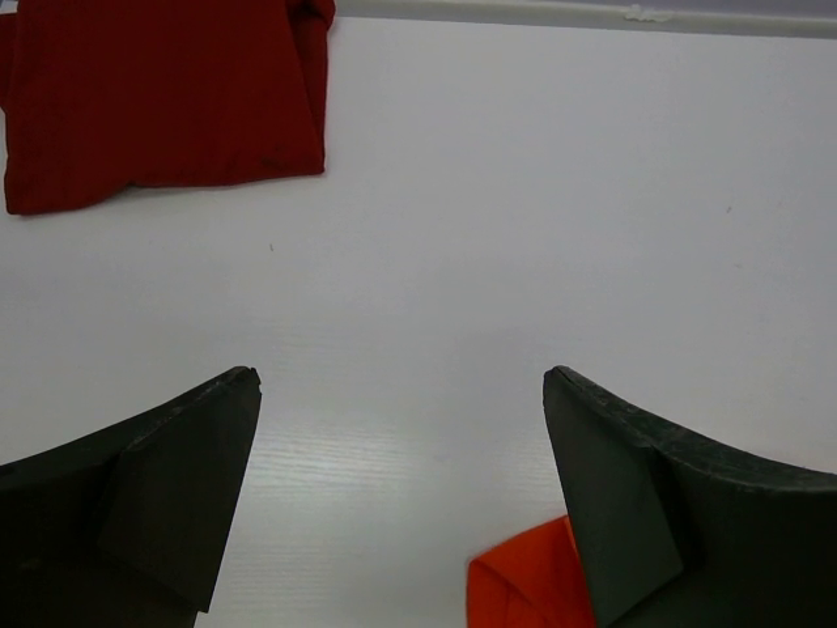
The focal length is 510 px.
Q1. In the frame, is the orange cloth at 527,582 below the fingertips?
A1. Yes

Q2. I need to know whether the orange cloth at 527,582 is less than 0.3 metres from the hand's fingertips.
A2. Yes

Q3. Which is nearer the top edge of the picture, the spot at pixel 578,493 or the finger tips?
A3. The finger tips

